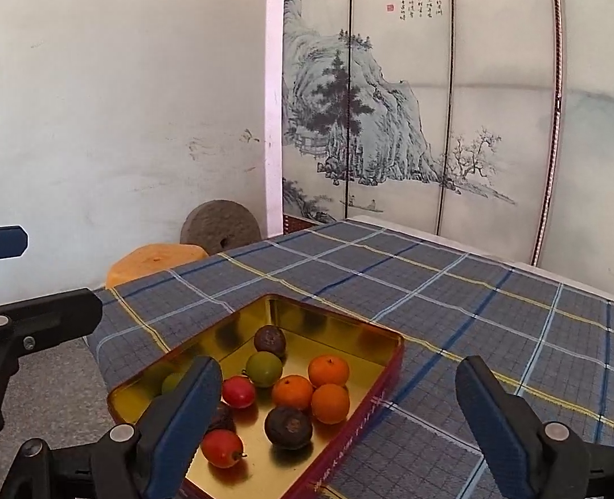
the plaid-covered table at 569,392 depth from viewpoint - 279 mm.
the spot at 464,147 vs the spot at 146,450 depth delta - 1051 mm.
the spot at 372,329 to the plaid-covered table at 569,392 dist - 239 mm.
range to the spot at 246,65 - 1708 mm.
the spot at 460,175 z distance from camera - 1159 mm.
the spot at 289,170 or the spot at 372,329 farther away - The spot at 289,170.
